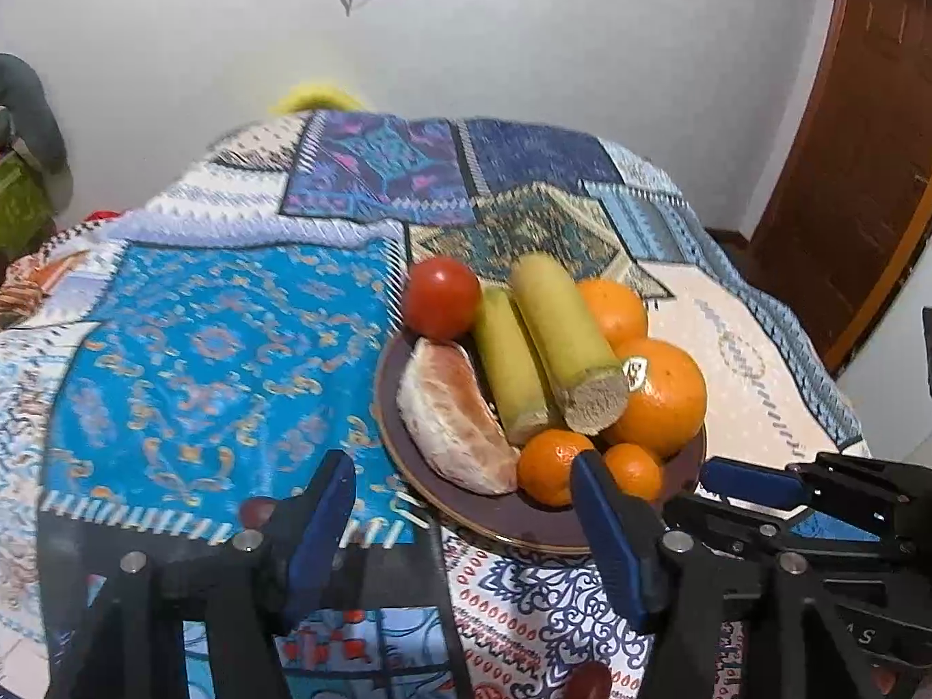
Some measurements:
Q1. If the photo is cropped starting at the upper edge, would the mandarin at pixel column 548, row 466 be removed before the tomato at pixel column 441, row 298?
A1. no

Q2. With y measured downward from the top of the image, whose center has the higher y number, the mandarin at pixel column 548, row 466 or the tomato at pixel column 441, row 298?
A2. the mandarin

